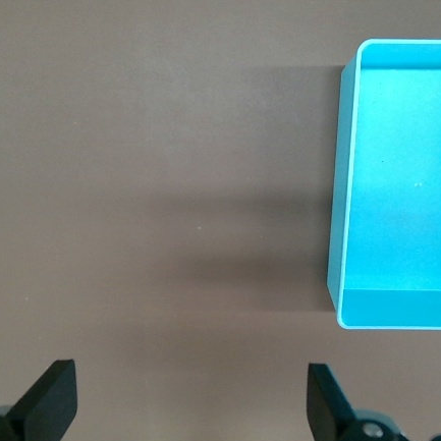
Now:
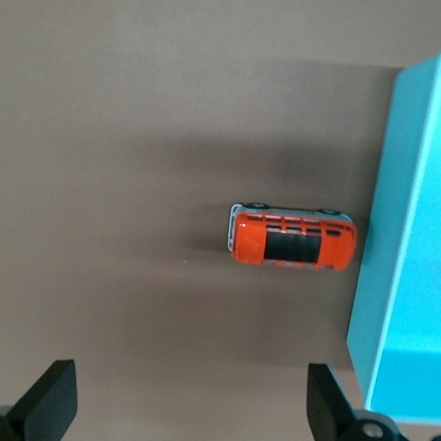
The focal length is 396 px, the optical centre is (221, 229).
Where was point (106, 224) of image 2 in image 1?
[135, 203]
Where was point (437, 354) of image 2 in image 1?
[402, 291]
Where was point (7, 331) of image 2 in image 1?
[60, 297]
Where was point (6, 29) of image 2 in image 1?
[60, 64]
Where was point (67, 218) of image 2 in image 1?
[106, 200]
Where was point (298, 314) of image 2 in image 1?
[288, 265]
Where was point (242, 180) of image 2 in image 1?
[236, 161]
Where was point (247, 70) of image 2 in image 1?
[233, 80]
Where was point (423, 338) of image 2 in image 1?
[389, 279]
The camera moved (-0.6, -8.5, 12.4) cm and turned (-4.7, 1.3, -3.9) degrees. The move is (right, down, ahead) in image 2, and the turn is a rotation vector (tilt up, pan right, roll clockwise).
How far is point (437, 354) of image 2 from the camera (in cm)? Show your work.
Same point in image 1: (402, 291)
Lens distortion: small
Corrected for the turn = (402, 291) rotated by (4.7, -1.3, 3.9) degrees = (386, 269)
Shift in y = 269 − 354 = -85 px
Pixels from centre = 269 − 229 = 40 px
Depth = (focal length × move down − pixels from centre × move ahead) ÷ shift = (396 × (-8.5) − 40 × 12.4) ÷ (-85) = (-3366 − 496) ÷ (-85) = -3862 ÷ (-85) = 45.4 cm
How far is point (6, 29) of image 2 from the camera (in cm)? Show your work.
Same point in image 1: (60, 64)
Lens distortion: small
Corrected for the turn = (60, 64) rotated by (4.7, -1.3, 3.9) degrees = (56, 11)
Shift in x = 56 − 6 = 50 px
Pixels from centre = 56 − 221 = -165 px
Depth = (focal length × move right − pixels from centre × move ahead) ÷ shift = (396 × (-0.6) − (-165) × 12.4) ÷ 50 = (-237.6 − (-2046)) ÷ 50 = 1808.4 ÷ 50 = 36.2 cm
